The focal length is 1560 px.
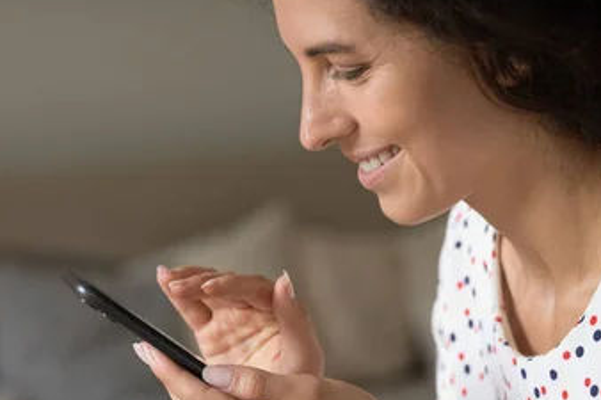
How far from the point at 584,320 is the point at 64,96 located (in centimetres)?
226

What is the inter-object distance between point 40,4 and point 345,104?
2214 millimetres

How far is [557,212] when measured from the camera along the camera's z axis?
1114mm

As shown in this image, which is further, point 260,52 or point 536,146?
point 260,52

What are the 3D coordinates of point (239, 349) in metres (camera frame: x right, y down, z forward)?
(-0.05, 0.12, 1.20)

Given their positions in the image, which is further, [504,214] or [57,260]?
[57,260]

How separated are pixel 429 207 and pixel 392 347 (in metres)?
2.22

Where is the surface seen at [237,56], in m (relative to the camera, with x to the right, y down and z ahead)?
(-0.14, -0.33, 3.53)

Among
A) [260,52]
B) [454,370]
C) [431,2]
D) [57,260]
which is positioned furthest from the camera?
[260,52]

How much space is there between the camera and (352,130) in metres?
1.06

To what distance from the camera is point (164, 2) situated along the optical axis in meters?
3.37

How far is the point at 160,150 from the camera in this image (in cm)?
341

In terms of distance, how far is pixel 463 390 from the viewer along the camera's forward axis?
1.27 m

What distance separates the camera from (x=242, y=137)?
3576 mm

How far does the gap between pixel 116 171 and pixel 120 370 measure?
0.53 metres

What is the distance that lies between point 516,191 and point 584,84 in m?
0.11

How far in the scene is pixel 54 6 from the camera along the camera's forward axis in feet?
10.5

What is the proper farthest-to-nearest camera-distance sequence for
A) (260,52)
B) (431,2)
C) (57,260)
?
(260,52) → (57,260) → (431,2)

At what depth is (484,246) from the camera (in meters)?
1.27

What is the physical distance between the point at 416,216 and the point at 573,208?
13cm

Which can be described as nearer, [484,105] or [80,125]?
[484,105]

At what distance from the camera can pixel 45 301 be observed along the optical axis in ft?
9.25

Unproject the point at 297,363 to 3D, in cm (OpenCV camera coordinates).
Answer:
(0, 12, 113)
